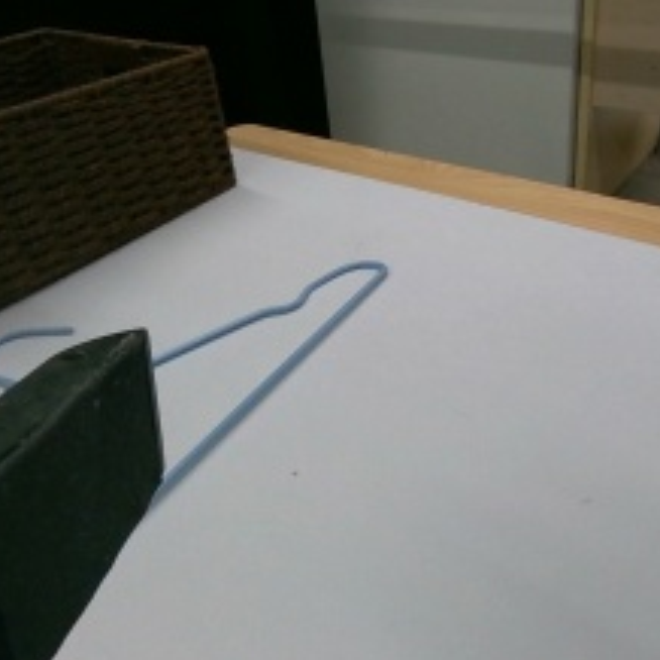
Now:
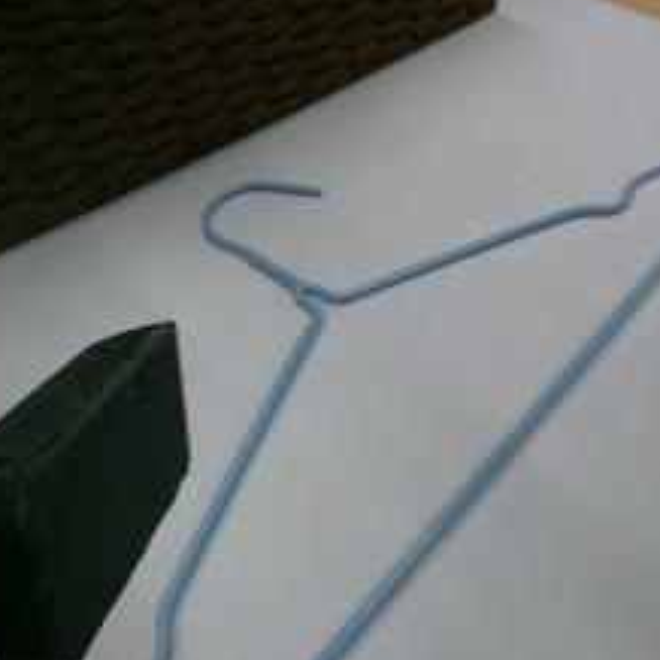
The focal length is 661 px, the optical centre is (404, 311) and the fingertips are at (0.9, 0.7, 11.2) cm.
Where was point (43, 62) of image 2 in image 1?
out of view
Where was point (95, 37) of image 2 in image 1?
out of view
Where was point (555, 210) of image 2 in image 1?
[246, 313]
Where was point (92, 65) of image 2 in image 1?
out of view
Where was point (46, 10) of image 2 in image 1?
out of view
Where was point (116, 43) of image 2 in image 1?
out of view
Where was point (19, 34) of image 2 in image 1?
out of view
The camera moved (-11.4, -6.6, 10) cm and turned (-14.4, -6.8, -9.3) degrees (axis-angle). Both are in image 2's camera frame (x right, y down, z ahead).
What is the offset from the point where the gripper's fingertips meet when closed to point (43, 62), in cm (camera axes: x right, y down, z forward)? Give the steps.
Match in image 1: out of view, so can't triangulate
Depth ≈ 28.5 cm
Right of the camera ≈ -15.7 cm
Down from the camera ≈ -10.9 cm
From the fingertips = (right, down, depth) − fingertips = (-15.7, -10.9, 28.5) − (0.9, 0.7, 11.2) = (-16.6, -11.6, 17.3) cm
Would closing now pinch that exact spot? no
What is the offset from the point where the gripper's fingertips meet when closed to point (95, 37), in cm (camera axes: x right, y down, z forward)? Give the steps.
Match in image 1: out of view, so can't triangulate
Depth ≈ 29.2 cm
Right of the camera ≈ -13.8 cm
Down from the camera ≈ -12.2 cm
From the fingertips = (right, down, depth) − fingertips = (-13.8, -12.2, 29.2) − (0.9, 0.7, 11.2) = (-14.7, -12.9, 18.0) cm
Would closing now pinch that exact spot? no
